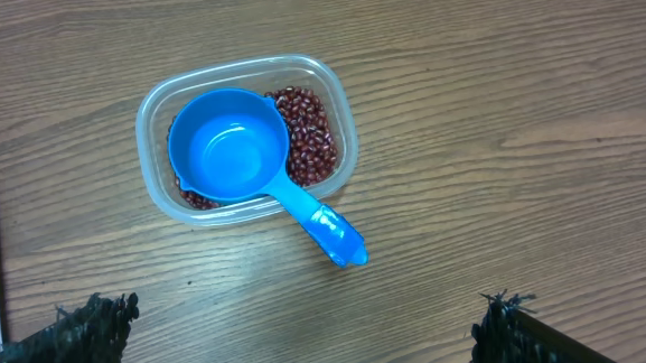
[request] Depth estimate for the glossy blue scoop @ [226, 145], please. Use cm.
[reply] 30.3 cm
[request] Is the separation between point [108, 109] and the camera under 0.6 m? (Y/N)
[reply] Y
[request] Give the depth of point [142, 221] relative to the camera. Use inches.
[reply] 12.4 in
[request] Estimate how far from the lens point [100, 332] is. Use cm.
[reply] 8.0 cm
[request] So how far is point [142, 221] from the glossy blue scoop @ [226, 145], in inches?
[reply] 4.1 in
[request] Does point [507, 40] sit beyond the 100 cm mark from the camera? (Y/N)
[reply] N
